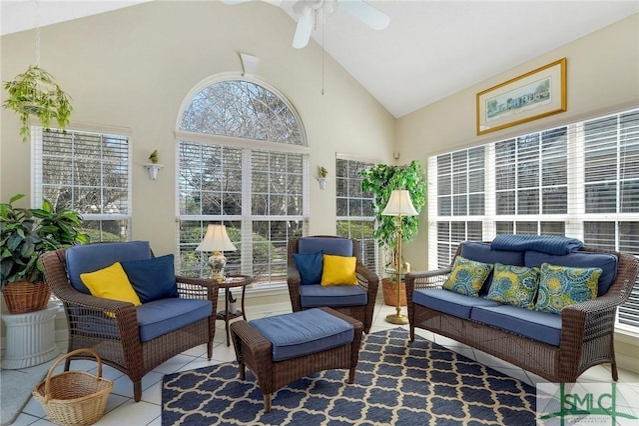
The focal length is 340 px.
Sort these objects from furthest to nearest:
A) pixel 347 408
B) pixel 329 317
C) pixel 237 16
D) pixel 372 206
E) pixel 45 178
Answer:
pixel 372 206 → pixel 237 16 → pixel 45 178 → pixel 329 317 → pixel 347 408

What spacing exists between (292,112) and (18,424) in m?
4.05

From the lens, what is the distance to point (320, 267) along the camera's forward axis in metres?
3.89

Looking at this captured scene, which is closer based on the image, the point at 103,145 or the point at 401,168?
the point at 103,145

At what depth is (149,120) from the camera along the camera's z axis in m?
3.78

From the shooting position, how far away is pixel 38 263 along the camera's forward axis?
9.15ft

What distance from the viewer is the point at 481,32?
3.57 metres

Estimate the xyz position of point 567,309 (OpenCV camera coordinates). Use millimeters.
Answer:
(1606, 624, 2201)

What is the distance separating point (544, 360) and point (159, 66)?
4521mm

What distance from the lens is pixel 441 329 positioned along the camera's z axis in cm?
313

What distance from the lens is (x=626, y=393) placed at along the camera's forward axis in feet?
8.13

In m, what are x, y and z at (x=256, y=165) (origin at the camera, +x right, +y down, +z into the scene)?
(-0.83, -0.62, 4.47)

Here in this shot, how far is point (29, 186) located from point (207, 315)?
2146 mm

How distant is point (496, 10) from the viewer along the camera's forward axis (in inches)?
129

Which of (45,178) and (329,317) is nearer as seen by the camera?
(329,317)

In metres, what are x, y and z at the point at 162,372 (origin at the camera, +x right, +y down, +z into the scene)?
(-1.29, 1.30, 2.78)

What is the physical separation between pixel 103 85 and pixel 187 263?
82.8 inches

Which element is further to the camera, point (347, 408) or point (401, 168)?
point (401, 168)

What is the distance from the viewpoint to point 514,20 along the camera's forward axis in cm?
329

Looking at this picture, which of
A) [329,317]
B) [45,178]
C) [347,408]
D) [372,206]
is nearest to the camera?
[347,408]

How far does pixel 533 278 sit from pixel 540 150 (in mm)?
1494

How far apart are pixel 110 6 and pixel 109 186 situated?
1.85 meters

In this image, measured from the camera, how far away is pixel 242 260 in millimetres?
4391
